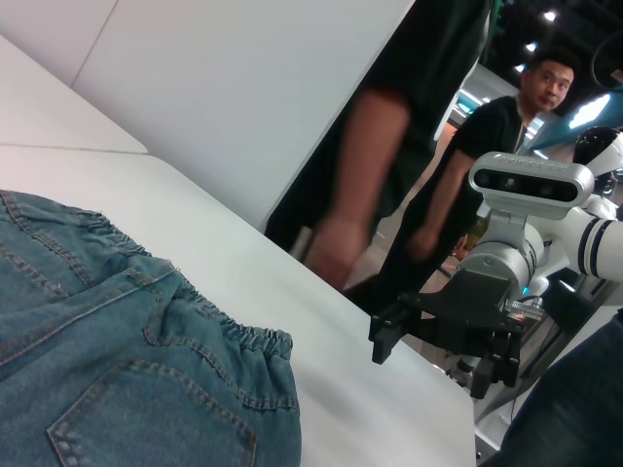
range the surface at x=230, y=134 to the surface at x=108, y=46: 227 mm
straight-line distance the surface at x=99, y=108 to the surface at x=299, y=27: 324 mm
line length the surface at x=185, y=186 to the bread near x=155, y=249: not in view
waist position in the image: x=224, y=336
